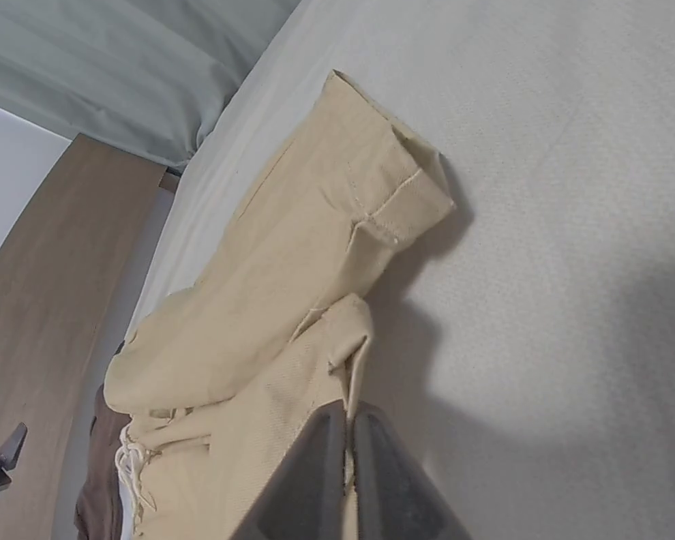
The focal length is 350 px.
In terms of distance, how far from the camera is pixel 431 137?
0.481 ft

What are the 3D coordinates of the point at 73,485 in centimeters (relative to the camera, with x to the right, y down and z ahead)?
(-66.7, 56.9, 71.4)

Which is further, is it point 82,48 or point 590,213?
point 82,48

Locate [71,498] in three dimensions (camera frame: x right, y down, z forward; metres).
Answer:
(-0.665, 0.600, 0.695)

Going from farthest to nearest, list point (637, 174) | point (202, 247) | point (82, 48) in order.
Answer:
point (82, 48), point (202, 247), point (637, 174)

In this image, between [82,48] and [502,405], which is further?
[82,48]

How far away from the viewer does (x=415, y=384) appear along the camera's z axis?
0.111 m

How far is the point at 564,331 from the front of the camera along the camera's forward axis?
79 millimetres

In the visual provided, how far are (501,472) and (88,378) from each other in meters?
1.107

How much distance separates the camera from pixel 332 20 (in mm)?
387

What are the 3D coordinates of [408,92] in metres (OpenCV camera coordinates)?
(0.039, -0.096, 0.176)

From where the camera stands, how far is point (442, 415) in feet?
0.332

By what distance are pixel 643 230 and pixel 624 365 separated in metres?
0.032

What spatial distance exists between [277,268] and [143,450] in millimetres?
337

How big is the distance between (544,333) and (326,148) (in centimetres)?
17.7

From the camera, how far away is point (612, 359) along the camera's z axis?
0.220 feet

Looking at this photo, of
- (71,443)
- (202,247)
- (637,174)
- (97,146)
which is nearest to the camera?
(637,174)

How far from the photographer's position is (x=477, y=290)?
105 millimetres

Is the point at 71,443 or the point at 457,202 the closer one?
the point at 457,202

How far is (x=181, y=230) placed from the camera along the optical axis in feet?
2.447

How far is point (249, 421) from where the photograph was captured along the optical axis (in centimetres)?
13.6

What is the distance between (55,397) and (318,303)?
1058 millimetres

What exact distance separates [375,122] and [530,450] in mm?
166
